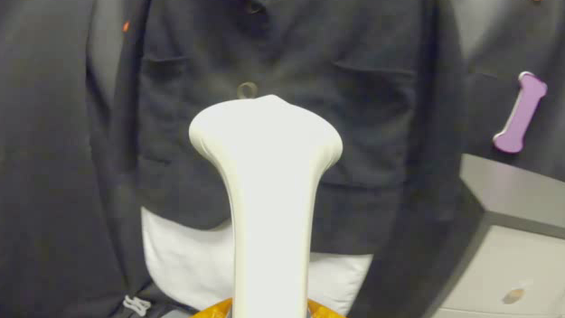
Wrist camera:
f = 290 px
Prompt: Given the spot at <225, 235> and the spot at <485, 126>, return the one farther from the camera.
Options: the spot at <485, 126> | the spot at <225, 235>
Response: the spot at <485, 126>

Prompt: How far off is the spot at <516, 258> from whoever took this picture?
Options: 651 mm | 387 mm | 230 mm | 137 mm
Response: 230 mm

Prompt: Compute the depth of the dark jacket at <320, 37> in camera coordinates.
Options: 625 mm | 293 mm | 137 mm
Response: 293 mm

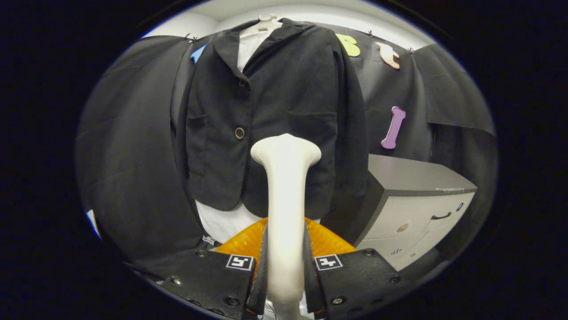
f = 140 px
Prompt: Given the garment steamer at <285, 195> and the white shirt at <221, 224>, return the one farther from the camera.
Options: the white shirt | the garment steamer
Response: the white shirt

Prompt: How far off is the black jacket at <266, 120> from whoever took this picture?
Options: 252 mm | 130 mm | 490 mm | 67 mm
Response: 252 mm

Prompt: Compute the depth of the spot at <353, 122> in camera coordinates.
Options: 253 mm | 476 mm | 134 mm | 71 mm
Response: 253 mm

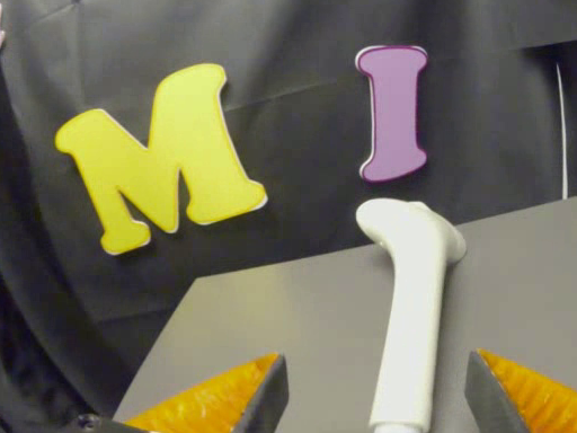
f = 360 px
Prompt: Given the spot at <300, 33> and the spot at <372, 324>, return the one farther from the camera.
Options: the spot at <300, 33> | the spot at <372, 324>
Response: the spot at <300, 33>

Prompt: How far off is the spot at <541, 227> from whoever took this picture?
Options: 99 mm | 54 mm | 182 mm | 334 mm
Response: 334 mm

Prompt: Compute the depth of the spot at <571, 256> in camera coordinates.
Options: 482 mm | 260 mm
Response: 260 mm

